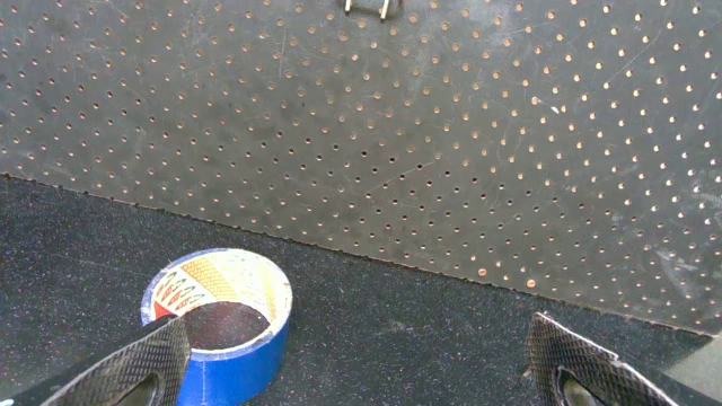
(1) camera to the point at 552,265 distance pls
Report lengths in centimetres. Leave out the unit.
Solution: 37.3
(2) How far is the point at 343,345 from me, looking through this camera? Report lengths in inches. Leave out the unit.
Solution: 11.4
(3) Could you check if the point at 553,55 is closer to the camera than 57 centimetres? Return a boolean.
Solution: true
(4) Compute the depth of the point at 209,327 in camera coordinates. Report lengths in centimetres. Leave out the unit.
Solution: 27.4
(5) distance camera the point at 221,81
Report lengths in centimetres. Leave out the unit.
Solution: 32.2
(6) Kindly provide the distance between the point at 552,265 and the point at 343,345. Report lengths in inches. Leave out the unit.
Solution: 9.1
